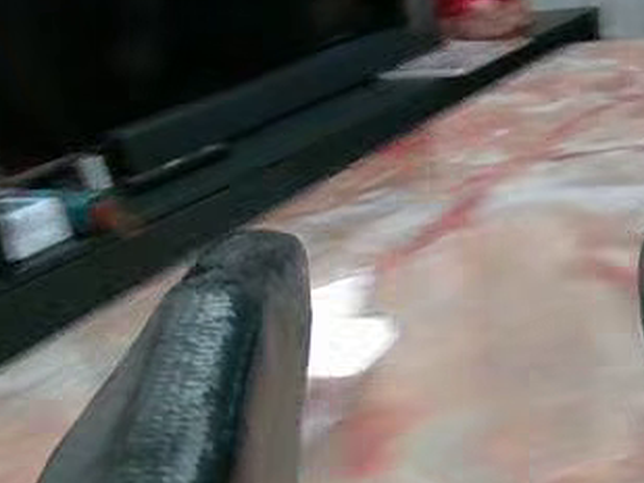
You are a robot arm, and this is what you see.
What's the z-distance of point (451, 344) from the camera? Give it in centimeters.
About 37.1 cm
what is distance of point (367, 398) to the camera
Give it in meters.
About 0.345 m
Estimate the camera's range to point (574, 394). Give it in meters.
About 0.311 m
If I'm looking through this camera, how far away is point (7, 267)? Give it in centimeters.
About 112.8 cm
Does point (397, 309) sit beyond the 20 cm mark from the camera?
Yes
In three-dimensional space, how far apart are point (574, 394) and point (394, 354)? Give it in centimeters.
About 8.9 cm
